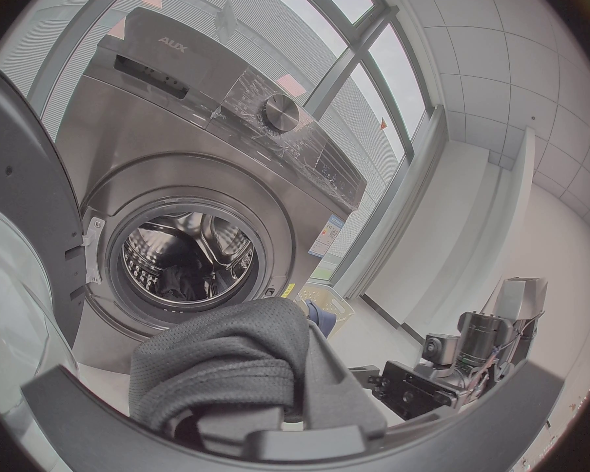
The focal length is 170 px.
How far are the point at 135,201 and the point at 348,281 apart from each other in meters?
2.012

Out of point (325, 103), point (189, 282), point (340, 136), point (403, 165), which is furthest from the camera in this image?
point (403, 165)

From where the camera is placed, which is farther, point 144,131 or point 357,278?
point 357,278

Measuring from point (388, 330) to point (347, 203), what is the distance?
2.088 meters

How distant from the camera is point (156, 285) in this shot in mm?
391

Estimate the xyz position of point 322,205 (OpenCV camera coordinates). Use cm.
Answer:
(5.8, -6.6, 35.9)

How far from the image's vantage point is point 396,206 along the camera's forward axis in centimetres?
176.7

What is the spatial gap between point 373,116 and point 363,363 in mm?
2002

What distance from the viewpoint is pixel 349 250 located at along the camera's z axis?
209.8 centimetres

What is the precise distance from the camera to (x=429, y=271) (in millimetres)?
1879

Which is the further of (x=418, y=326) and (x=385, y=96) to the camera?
(x=418, y=326)

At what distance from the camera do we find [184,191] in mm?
220

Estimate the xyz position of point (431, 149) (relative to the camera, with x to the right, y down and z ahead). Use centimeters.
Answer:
(173.9, -108.0, 165.8)

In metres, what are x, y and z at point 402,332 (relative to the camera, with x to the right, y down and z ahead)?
(1.465, 1.310, 1.903)

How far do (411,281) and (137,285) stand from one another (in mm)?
2628

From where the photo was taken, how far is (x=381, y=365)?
3.449 ft

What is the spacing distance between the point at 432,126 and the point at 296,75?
1.919 metres

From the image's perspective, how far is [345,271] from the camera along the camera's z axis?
197.4cm

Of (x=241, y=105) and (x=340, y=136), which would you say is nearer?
(x=241, y=105)

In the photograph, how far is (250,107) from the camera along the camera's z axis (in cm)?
19.6

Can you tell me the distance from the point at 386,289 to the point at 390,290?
57mm

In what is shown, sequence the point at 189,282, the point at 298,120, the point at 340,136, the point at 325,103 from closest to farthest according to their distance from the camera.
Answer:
the point at 298,120
the point at 189,282
the point at 325,103
the point at 340,136

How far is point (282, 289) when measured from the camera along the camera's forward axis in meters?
0.431
